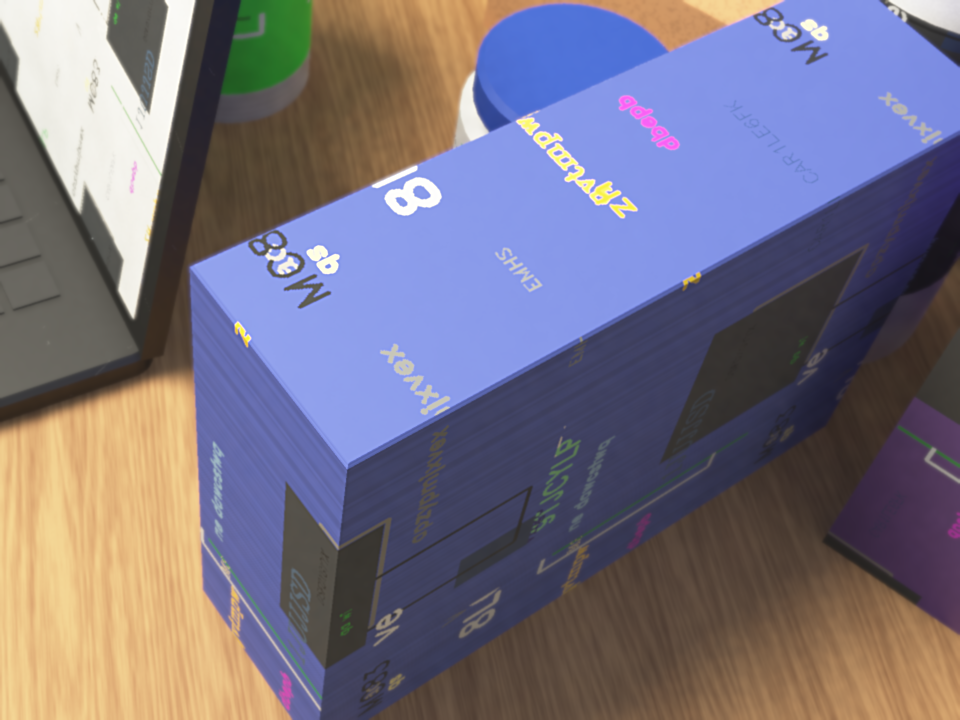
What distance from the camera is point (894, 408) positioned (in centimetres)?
53.0

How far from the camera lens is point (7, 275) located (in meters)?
0.497

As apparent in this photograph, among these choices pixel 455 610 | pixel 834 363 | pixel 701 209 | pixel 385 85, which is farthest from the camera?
pixel 385 85

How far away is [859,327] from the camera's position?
458 mm

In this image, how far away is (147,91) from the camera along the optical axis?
1.420 ft

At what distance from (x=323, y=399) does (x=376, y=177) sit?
0.867ft

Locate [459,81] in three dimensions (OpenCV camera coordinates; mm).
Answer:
(-8, -113, 601)

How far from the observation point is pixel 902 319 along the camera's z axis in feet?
1.718

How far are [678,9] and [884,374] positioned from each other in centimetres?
15.7

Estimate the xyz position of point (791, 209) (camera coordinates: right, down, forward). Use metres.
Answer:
(0.077, -0.037, 0.362)

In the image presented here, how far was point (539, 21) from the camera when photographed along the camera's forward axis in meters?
0.456

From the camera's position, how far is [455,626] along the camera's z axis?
421 mm

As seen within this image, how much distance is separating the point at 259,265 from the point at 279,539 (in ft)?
0.239

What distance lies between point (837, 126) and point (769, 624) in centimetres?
17.0

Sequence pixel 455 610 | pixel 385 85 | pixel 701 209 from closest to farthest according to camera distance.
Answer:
1. pixel 701 209
2. pixel 455 610
3. pixel 385 85

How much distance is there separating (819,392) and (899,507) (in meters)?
0.048

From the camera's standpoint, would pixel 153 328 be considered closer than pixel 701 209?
No

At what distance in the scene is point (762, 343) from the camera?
41.1 centimetres

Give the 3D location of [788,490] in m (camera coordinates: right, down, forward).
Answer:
(0.105, 0.044, 0.502)

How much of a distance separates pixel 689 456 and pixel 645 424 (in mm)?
51

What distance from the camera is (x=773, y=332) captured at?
1.344 feet

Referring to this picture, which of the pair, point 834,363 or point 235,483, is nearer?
point 235,483
